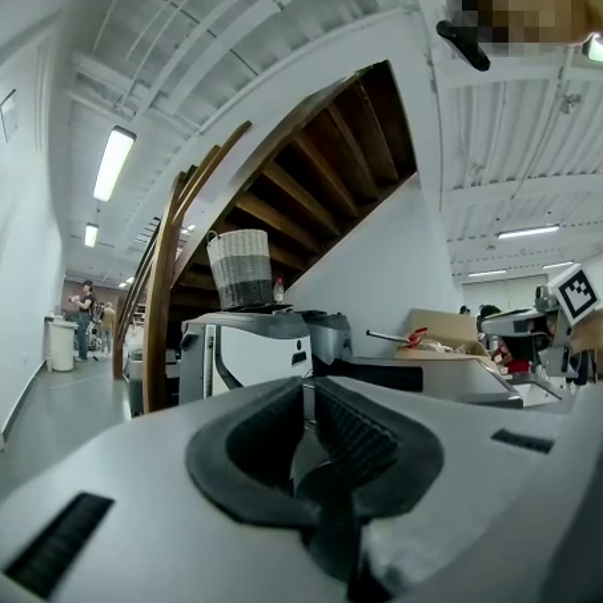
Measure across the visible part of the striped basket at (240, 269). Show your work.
Physical size ≈ 33.6 cm
Edges: (212, 273), (270, 265)
Apparent size = √((270 - 212)² + (273 - 265)²) = 59 px
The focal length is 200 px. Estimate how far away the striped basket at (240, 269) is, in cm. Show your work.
Depth = focal length · physical size / apparent size = 200 · 33.6 / 59 = 113.9 cm
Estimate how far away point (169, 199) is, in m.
1.494
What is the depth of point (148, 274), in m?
1.752
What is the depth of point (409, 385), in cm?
47.6
